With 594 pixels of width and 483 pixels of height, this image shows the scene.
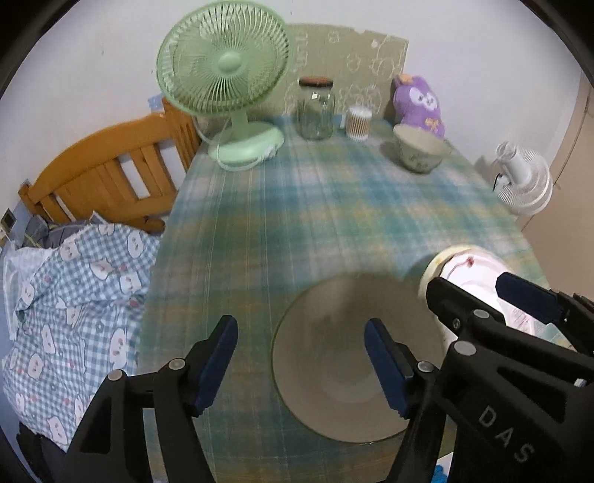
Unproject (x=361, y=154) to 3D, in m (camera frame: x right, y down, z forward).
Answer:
(0.128, -0.219, 0.428)

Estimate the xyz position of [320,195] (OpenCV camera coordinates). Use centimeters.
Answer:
(3.4, -10.0, 35.1)

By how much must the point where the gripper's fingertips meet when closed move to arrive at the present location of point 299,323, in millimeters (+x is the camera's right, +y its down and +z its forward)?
(0, 11, 27)

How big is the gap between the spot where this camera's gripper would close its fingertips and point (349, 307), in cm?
5.1

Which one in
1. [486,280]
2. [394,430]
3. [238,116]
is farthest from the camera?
[238,116]

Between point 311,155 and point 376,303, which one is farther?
point 311,155

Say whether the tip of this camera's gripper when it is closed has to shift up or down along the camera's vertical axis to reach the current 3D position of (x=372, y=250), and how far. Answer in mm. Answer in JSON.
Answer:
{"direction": "up", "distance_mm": 46}

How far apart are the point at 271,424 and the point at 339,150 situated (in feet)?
1.57

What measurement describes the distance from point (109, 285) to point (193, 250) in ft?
1.44

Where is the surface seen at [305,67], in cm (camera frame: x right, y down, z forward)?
(1.5, -46.6, 40.8)

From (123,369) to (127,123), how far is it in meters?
0.61

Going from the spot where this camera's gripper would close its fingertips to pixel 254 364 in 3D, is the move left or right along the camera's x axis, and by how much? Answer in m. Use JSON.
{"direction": "left", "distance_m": 0.046}

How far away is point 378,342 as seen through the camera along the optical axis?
0.10 m

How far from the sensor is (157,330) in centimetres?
22.7

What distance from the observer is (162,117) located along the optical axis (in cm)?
42.1

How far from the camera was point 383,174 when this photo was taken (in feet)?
1.28

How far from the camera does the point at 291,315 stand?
0.16m

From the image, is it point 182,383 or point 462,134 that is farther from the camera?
point 462,134

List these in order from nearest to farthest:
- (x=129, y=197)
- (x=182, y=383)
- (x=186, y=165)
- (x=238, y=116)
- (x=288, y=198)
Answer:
(x=182, y=383) < (x=288, y=198) < (x=238, y=116) < (x=186, y=165) < (x=129, y=197)

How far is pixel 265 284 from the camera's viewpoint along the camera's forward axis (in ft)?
0.87

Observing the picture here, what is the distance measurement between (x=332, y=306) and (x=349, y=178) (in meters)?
0.28

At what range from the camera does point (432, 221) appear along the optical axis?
0.32 metres

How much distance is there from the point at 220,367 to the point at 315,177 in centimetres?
35.4

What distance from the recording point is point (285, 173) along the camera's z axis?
1.263ft

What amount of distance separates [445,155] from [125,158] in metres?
0.83

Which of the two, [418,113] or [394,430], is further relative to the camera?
[418,113]

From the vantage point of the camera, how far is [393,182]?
1.235 feet
